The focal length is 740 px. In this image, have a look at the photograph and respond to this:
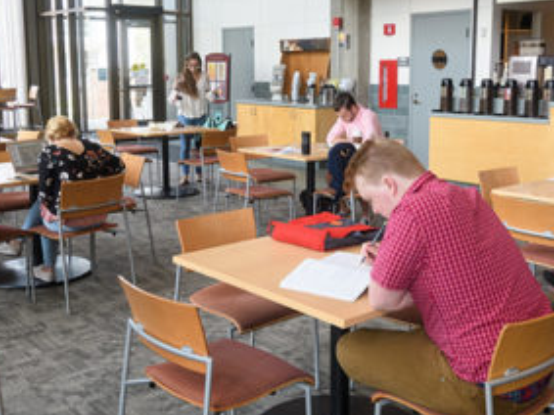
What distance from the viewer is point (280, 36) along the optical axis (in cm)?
1271

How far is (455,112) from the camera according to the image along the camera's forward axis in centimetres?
852

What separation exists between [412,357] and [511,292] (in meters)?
0.38

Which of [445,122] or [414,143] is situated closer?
[445,122]

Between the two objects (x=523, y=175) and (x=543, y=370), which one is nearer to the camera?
(x=543, y=370)

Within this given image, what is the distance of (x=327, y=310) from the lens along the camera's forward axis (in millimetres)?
2269

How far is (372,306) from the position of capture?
7.43 feet

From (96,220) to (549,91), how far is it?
4957 millimetres

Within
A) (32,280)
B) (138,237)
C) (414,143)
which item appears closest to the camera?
(32,280)

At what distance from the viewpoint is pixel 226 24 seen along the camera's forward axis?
1396cm

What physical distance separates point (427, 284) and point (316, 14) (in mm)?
10361

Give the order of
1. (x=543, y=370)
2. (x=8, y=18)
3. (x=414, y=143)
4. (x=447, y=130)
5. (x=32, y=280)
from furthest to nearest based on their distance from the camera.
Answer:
(x=8, y=18), (x=414, y=143), (x=447, y=130), (x=32, y=280), (x=543, y=370)

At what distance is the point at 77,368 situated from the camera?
3843mm

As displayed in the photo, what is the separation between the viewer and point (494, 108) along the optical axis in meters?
8.23

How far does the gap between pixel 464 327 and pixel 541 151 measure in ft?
19.6

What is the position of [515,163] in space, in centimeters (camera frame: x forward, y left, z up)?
(792, -257, 47)

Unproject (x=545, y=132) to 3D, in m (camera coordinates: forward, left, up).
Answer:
(7.61, -2.77, 0.78)

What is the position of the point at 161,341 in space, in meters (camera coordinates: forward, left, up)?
(2.34, 0.36, -0.42)

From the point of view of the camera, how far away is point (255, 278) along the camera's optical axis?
2.58m

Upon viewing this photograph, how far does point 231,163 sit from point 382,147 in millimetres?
4059

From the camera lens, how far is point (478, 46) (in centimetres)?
944

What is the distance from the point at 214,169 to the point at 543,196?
664 cm

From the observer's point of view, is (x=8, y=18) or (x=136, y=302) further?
(x=8, y=18)
